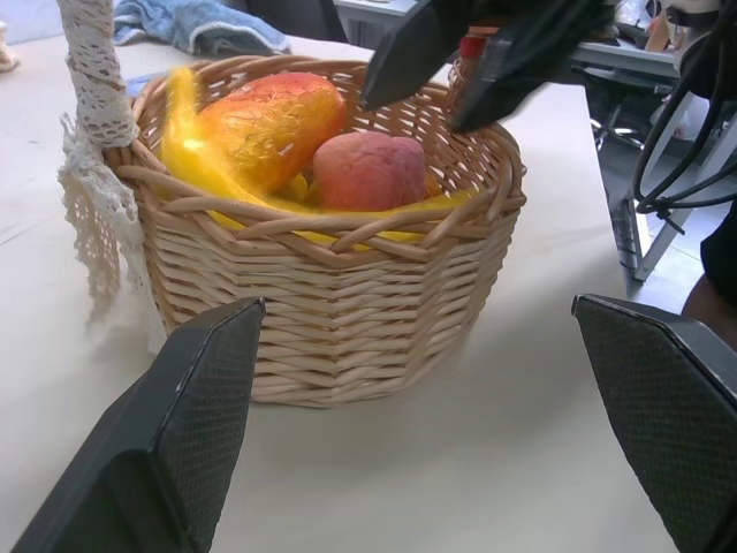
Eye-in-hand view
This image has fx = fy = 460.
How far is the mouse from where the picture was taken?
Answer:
I don't see the mouse anywhere in the frame.
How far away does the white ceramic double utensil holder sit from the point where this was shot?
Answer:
I can't tell, because I don't see any white ceramic double utensil holder.
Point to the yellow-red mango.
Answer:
(270, 122)
